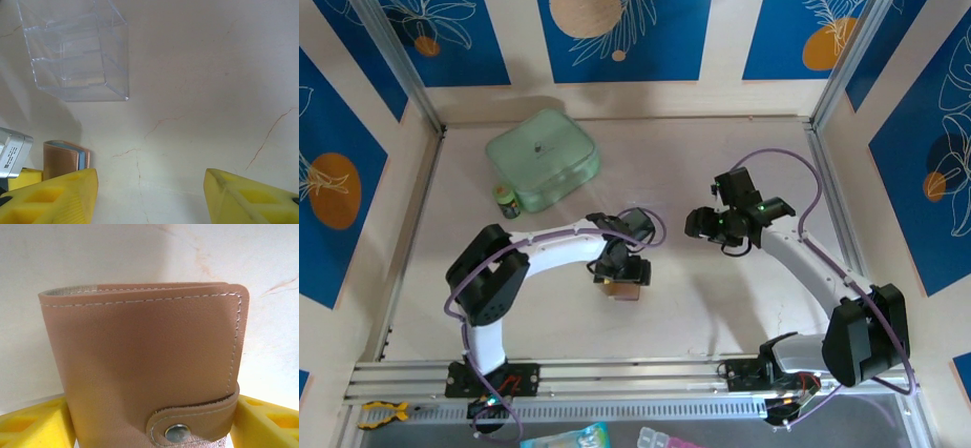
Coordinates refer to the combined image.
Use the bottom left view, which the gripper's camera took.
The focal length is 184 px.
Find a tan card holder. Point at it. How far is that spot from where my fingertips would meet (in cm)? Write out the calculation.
Where the fingertips would meet: pixel (152, 404), depth ≈ 9.4 cm
Tan card holder: pixel (145, 354), depth ≈ 6.6 cm
Forward = object depth − fingertip depth = 6.6 − 9.4 = -2.8 cm
Right of the fingertips ≈ -0.3 cm
Down from the fingertips ≈ -2.8 cm
Distance = √(forward² + right² + down²) = √((-2.8)² + (-0.3)² + (-2.8)²) = 4.0 cm
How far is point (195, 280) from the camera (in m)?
0.09
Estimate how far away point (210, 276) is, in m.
0.09
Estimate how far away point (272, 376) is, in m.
0.12
